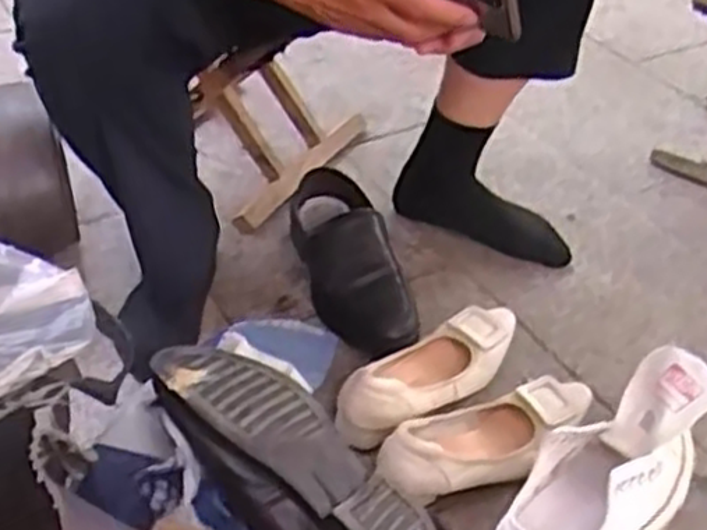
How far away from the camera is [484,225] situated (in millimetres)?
1147

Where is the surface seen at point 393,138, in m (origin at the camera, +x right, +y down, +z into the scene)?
(0.057, -0.178, 1.336)

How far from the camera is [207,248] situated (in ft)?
3.365

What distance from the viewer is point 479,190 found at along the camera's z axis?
1.146 metres

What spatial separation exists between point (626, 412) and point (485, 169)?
1.516 ft

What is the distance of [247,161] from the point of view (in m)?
1.292

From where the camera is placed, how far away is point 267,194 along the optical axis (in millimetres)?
1186

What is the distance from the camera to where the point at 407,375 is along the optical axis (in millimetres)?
968

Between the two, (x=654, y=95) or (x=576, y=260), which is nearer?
(x=576, y=260)

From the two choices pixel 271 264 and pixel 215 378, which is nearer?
pixel 215 378

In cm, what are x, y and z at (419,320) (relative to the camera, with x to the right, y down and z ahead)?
(7.3, 6.2, 106.1)

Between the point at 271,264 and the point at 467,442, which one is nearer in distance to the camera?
the point at 467,442

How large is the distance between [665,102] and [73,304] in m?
0.979

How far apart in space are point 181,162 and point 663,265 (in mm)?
596

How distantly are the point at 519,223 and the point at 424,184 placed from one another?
0.415ft

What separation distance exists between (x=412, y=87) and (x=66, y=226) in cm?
57.2

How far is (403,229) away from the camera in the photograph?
118.3 centimetres

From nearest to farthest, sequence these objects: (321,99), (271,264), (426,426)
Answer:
(426,426), (271,264), (321,99)

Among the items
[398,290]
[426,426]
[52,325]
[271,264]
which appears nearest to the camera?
[52,325]

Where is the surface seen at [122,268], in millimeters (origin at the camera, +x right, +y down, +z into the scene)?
(-284, 4, 1162)

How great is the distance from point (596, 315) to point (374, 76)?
0.547 m

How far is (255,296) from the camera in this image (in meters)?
1.095

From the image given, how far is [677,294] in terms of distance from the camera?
111.1cm
